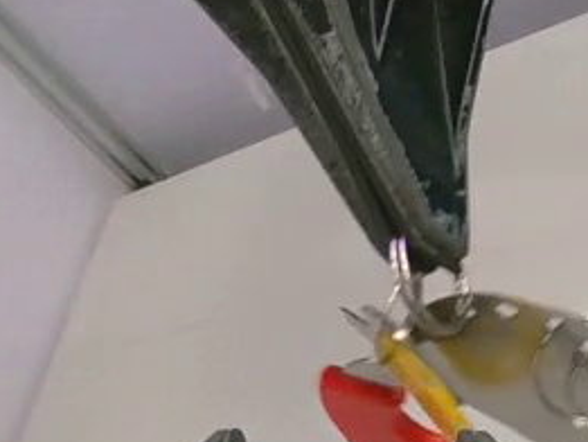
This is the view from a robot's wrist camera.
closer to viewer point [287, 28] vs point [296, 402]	point [287, 28]
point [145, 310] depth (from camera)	892 millimetres
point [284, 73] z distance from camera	172 millimetres
